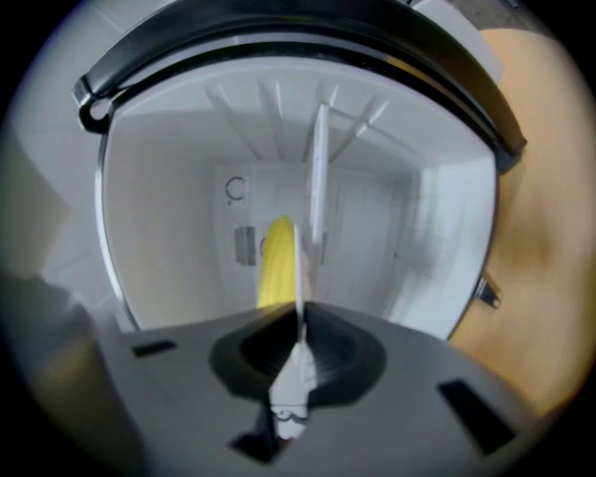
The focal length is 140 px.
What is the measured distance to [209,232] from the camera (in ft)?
0.817

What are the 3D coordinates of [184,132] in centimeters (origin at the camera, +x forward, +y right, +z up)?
(10.6, -12.5, 11.1)

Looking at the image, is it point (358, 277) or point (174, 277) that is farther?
point (358, 277)

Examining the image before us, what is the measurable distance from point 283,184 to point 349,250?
0.197 metres

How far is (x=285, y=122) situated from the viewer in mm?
117

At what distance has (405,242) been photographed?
0.786ft

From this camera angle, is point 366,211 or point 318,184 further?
point 366,211

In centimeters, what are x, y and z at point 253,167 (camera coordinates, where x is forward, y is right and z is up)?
(25.5, -9.1, 13.4)

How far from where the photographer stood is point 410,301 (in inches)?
8.34

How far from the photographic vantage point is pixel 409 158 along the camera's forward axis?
16.0 cm

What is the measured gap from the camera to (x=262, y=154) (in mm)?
208

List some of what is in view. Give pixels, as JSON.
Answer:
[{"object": "white plate", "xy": [299, 279]}, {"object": "yellow corn cob", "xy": [277, 261]}]

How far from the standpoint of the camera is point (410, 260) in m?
0.224

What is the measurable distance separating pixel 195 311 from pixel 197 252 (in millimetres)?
103

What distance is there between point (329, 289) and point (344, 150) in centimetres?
28.7

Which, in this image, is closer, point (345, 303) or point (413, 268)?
point (413, 268)

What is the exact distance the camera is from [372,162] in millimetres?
206

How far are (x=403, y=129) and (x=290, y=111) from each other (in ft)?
0.363
